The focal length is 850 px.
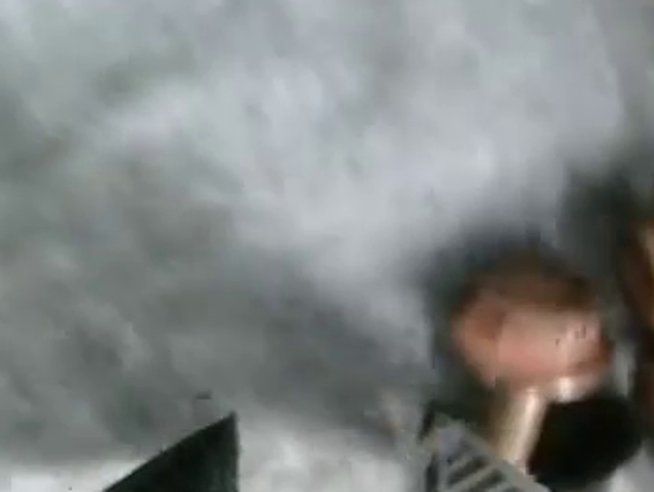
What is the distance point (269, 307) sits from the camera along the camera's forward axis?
11.3 centimetres

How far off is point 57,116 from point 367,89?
0.036 meters

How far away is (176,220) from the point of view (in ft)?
0.348

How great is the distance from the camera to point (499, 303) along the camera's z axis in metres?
0.110

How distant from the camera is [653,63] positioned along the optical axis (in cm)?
10.0

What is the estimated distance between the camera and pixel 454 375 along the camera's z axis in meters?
0.121

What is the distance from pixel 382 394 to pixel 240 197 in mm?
37

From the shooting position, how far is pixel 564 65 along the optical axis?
100 mm

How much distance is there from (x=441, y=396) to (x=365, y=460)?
16 mm

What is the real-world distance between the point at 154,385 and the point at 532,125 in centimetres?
6.1

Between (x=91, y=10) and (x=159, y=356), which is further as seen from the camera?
(x=159, y=356)

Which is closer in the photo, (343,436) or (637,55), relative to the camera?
(637,55)

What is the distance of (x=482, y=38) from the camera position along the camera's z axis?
9.7 cm

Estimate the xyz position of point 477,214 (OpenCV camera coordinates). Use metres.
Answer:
(0.019, -0.004, 0.108)

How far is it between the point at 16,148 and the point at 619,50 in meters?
0.070

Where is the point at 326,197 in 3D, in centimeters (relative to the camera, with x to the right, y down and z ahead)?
(0.0, -0.6, 10.6)

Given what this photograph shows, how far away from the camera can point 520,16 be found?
97 mm

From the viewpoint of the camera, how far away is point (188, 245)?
10.8 cm

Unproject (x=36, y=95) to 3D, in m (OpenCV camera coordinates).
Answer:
(-0.033, -0.017, 0.098)

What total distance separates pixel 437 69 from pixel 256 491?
0.069 m

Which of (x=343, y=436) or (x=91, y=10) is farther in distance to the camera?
(x=343, y=436)
